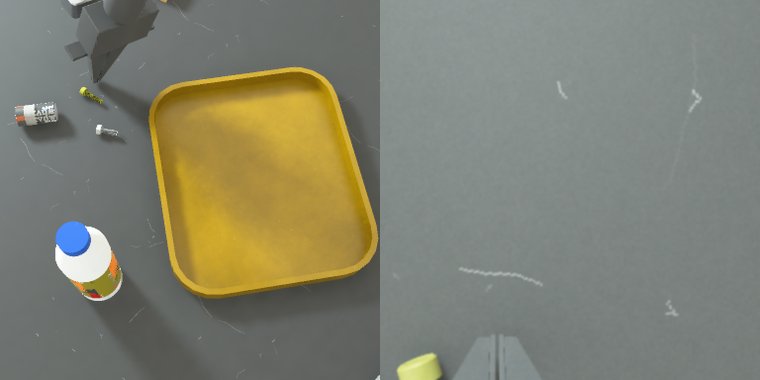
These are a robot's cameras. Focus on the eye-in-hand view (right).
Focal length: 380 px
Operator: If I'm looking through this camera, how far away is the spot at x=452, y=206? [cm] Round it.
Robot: 11 centimetres.
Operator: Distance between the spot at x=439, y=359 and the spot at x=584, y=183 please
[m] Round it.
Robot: 0.07 metres.
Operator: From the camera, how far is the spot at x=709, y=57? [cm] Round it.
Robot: 11 centimetres.
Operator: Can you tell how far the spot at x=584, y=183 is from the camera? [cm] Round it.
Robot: 11 centimetres.
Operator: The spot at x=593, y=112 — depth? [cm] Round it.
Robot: 11 centimetres.
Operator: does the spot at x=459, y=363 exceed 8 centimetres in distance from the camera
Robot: Yes.
